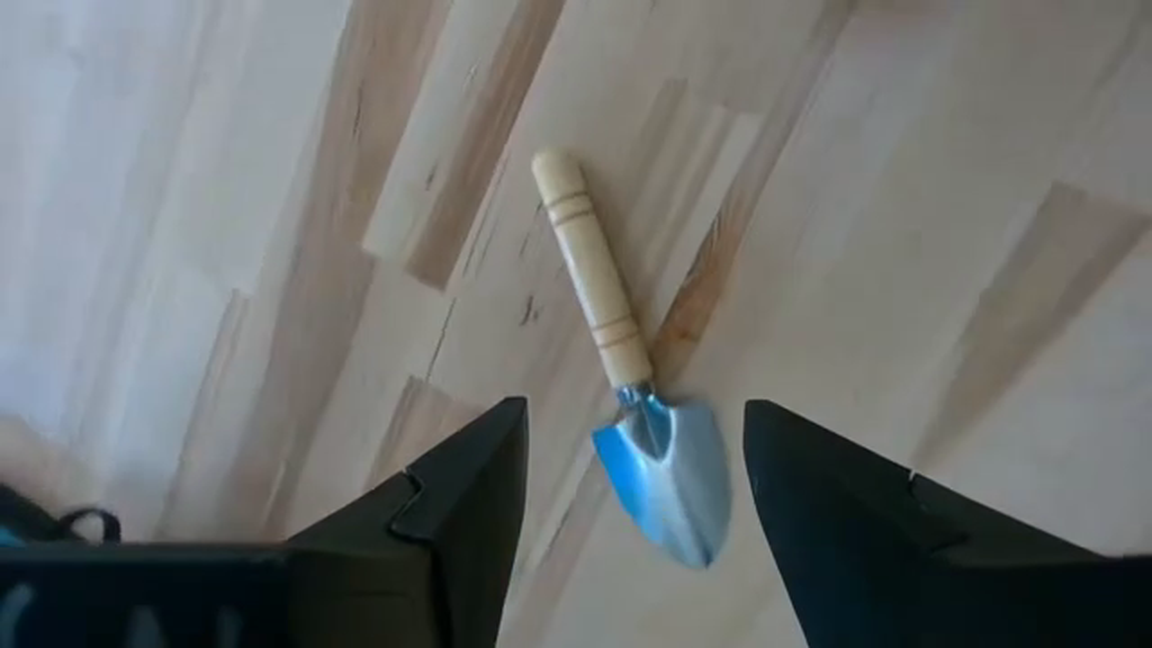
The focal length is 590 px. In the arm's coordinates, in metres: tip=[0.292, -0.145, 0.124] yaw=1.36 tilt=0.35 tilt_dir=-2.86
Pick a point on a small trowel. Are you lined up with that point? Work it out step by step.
Small trowel: pixel (630, 389)
Going straight down, the gripper lands at: (660, 364)
Offset right in the picture ≈ -0.011 m
Offset up in the picture ≈ -0.009 m
Picture right, in the arm's axes = (cos(yaw), sin(yaw)) = (cos(1.36), sin(1.36)) = (0.209, 0.978)
Picture up, in the arm's axes = (-sin(yaw), cos(yaw)) = (-0.978, 0.209)
Move = offset right × picture right + offset up × picture up = -0.011 × (0.209, 0.978) + (-0.009) × (-0.978, 0.209) = (0.007, -0.013) m
Goal = tip + move = (0.292, -0.145) + (0.007, -0.013) = (0.299, -0.158) m
Distance to move = √(0.007² + (-0.013)²) = 0.015 m
Lined up (within 0.02 m)? 0.015 < 0.02, so yes
